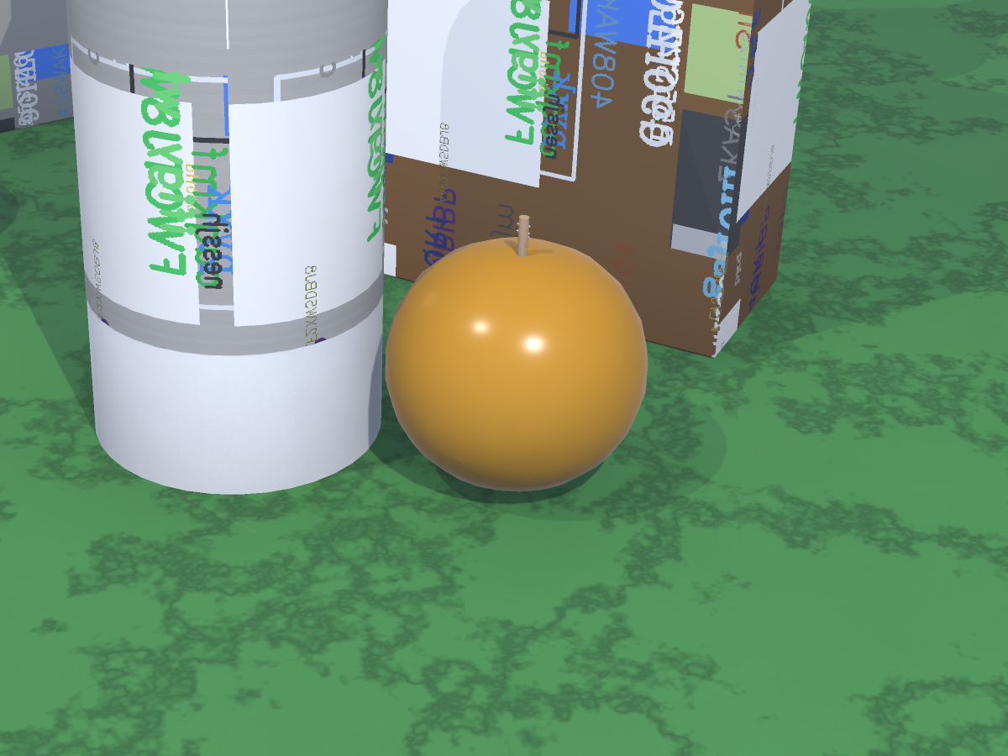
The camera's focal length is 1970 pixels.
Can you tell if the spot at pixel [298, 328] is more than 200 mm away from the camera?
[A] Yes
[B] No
[A] Yes
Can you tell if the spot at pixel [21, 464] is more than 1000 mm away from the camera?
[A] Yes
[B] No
[B] No
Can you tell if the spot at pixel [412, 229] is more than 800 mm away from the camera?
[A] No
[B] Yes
[A] No
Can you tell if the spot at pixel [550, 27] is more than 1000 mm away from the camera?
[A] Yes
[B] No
[B] No
